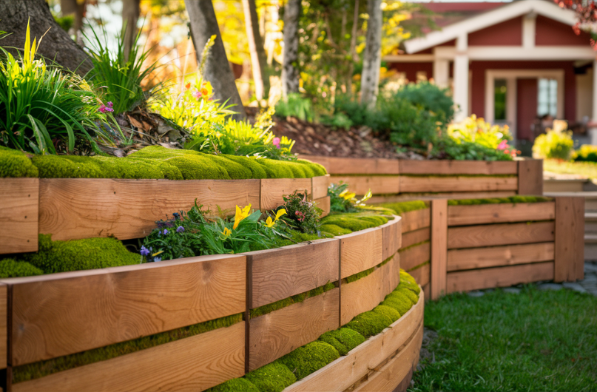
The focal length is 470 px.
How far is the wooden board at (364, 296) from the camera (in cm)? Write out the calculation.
Edges: (381, 267), (340, 325)
Real size ≈ 40.4 cm
Size in pixels = √((381 − 340)² + (325 − 267)²) = 71 px
Depth = focal length × real size / size in pixels = 470 × 40.4 / 71 = 267.4 cm
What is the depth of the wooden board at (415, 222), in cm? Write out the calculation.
Edges: (401, 223), (430, 217)
Real size ≈ 29.2 cm
Size in pixels = √((430 − 401)² + (223 − 217)²) = 30 px
Depth = focal length × real size / size in pixels = 470 × 29.2 / 30 = 457.5 cm
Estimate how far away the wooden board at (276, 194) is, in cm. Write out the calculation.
Edges: (259, 194), (311, 193)
Real size ≈ 27.9 cm
Size in pixels = √((311 − 259)² + (194 − 193)²) = 52 px
Depth = focal length × real size / size in pixels = 470 × 27.9 / 52 = 252.2 cm
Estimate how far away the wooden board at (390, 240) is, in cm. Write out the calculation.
Edges: (400, 216), (383, 260)
Real size ≈ 31.5 cm
Size in pixels = √((400 − 383)² + (260 − 216)²) = 47 px
Depth = focal length × real size / size in pixels = 470 × 31.5 / 47 = 315.0 cm
